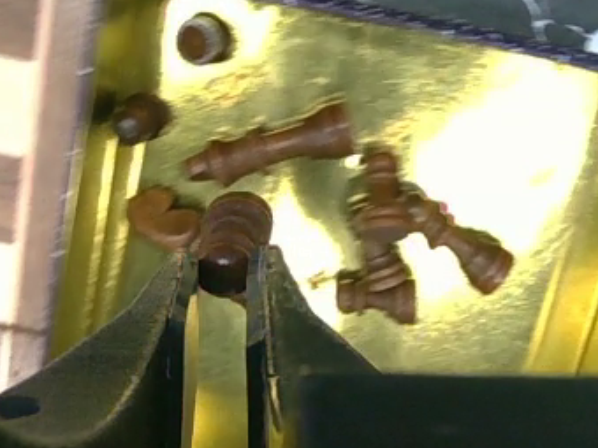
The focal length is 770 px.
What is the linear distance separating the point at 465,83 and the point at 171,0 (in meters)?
0.10

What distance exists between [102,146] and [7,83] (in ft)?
0.12

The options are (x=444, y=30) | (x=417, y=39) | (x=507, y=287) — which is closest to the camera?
(x=444, y=30)

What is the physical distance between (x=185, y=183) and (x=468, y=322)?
108 millimetres

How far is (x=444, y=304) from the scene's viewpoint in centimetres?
26.5

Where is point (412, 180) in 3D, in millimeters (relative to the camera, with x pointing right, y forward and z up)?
(37, 252, 15)

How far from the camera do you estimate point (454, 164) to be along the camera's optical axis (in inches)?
9.86

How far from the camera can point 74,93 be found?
226 mm

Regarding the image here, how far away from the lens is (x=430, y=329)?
268 mm

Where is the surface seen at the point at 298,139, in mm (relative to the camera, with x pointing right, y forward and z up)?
(0, 235, 26)

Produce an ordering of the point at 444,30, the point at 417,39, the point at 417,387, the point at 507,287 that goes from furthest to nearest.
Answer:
the point at 507,287
the point at 417,39
the point at 444,30
the point at 417,387

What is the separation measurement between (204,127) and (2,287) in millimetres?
84

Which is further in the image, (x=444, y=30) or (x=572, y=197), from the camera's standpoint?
(x=572, y=197)

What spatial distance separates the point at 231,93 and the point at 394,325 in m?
0.10

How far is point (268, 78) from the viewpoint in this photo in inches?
9.56

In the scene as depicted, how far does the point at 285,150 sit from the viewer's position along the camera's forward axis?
9.34 inches

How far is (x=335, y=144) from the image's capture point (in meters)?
0.23

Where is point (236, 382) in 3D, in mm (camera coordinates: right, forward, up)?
(-23, 275, -56)

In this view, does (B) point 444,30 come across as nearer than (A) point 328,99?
Yes

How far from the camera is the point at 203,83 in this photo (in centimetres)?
24.4

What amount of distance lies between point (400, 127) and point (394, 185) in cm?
1.9

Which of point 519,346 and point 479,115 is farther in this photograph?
point 519,346

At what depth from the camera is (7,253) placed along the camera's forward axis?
241 mm
